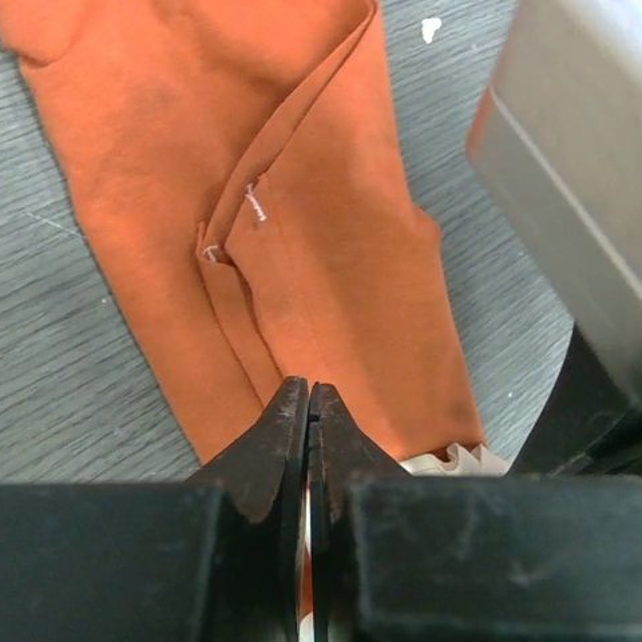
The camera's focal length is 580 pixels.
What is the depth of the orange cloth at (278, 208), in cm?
16.1
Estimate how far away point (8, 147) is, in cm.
14.7
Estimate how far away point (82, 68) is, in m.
0.147
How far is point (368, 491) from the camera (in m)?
0.034
